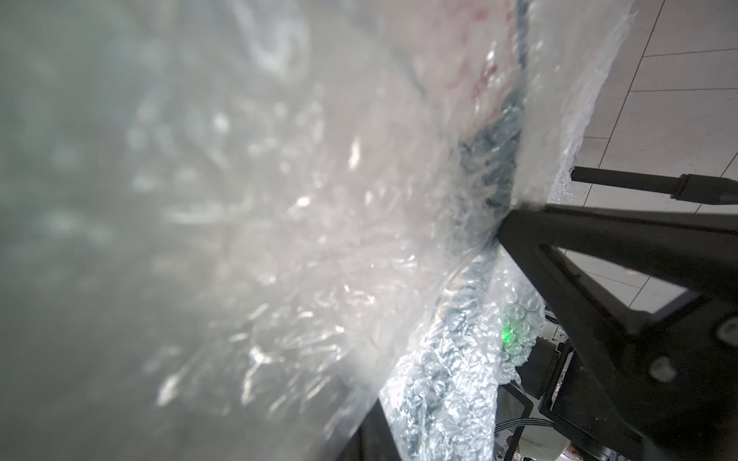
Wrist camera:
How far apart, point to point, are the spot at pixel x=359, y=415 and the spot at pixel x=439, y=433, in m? 0.10
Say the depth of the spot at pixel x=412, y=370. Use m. 0.12
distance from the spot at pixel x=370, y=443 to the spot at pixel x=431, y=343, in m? 0.06
